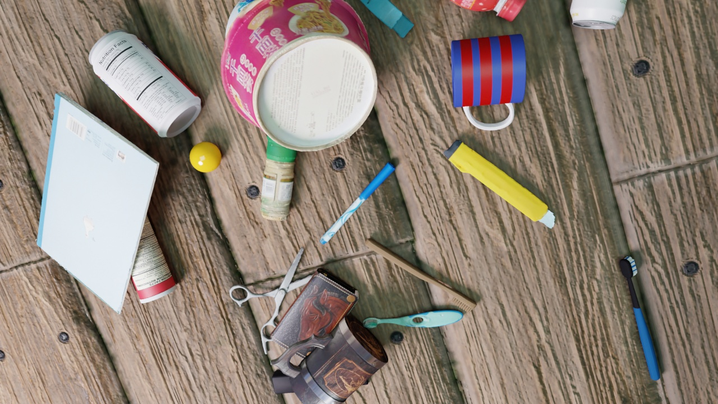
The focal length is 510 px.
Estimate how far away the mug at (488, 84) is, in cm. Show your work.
Edge pixels: (488, 37), (488, 130)
True size across the line of sight ≈ 10.8 cm
Size in the image = 130 − 37 = 93 px
Distance from the camera = focal length × true size ÷ size in the image = 510 × 10.8 ÷ 93 = 59.2 cm
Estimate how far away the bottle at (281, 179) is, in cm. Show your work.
Edge pixels: (282, 146), (273, 220)
True size across the line of sight ≈ 9.7 cm
Size in the image = √((282 − 273)² + (220 − 146)²) = 75 px
Distance from the camera = focal length × true size ÷ size in the image = 510 × 9.7 ÷ 75 = 66.0 cm
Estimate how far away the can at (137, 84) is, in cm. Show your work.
Edge pixels: (99, 38), (189, 126)
True size across the line of sight ≈ 16.0 cm
Size in the image = √((189 − 99)² + (126 − 38)²) = 126 px
Distance from the camera = focal length × true size ÷ size in the image = 510 × 16.0 ÷ 126 = 64.8 cm
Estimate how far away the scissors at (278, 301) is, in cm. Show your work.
Edge pixels: (228, 293), (303, 251)
True size across the line of sight ≈ 11.9 cm
Size in the image = √((303 − 228)² + (293 − 251)²) = 86 px
Distance from the camera = focal length × true size ÷ size in the image = 510 × 11.9 ÷ 86 = 70.6 cm
